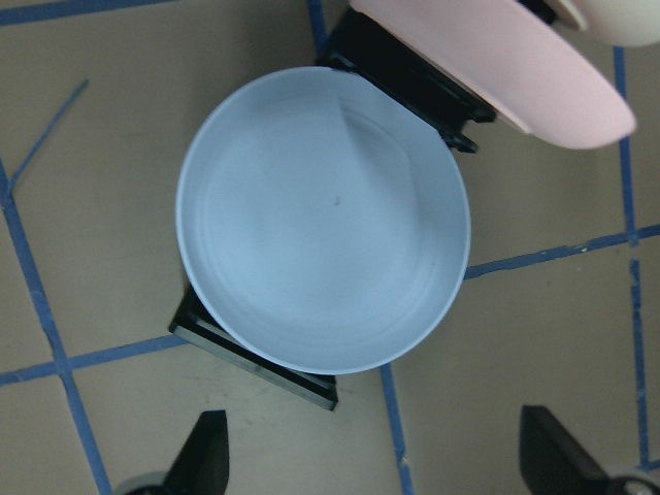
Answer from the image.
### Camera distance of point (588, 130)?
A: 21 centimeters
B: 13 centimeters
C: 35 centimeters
A

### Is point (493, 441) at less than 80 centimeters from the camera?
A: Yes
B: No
A

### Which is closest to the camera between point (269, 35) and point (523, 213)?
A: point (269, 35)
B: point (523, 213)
A

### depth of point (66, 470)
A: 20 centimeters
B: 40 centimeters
B

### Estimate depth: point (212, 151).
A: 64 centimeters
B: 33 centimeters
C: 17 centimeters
B

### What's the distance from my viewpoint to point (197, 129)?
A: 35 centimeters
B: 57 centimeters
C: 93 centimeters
A

